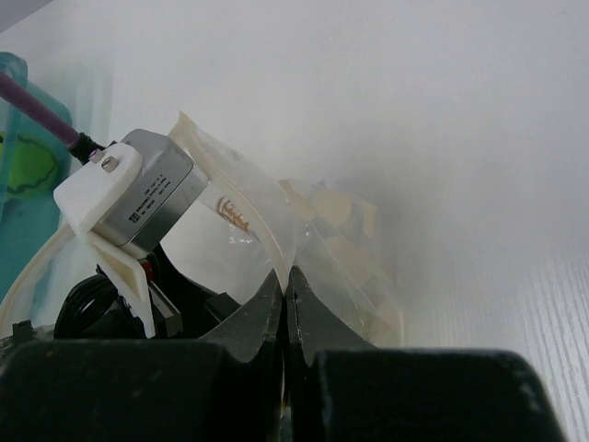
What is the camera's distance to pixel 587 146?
0.223 meters

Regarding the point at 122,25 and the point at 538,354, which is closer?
the point at 538,354

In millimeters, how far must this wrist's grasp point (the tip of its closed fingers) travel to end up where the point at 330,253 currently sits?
138

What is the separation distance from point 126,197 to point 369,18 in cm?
27.9

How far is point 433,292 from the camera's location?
246 millimetres

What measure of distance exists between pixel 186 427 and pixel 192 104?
1.324 feet

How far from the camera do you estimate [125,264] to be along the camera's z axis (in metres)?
0.142

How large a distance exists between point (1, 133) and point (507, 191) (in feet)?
2.119

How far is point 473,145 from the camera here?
254 millimetres

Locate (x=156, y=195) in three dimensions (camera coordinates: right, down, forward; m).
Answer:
(-0.053, -0.011, 0.139)

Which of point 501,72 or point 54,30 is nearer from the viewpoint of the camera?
point 501,72

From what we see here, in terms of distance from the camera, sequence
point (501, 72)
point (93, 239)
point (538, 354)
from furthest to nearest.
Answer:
point (501, 72) → point (538, 354) → point (93, 239)

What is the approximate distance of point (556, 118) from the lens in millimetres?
234

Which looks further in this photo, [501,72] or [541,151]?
[501,72]

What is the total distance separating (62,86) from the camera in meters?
0.526

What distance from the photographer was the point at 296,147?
1.048ft

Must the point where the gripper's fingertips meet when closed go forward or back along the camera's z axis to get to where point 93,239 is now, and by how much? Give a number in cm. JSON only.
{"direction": "back", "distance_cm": 1.8}

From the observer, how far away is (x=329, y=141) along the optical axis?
12.06 inches

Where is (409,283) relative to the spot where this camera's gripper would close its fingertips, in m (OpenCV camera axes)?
(0.085, 0.021, 0.105)

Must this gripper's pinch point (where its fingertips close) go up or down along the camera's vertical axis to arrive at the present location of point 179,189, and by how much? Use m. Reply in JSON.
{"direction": "up", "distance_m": 0.034}

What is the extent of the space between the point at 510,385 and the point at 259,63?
0.377 metres

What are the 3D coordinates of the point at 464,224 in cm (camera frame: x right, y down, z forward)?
(11.6, 0.0, 24.6)

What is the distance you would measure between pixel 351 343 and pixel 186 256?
11.78 inches

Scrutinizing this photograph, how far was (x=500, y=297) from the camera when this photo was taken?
8.97 inches

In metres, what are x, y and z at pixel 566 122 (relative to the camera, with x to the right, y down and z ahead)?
(0.177, -0.066, 0.231)

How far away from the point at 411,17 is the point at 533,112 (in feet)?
0.418

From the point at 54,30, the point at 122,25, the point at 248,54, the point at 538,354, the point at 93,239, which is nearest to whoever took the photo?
the point at 93,239
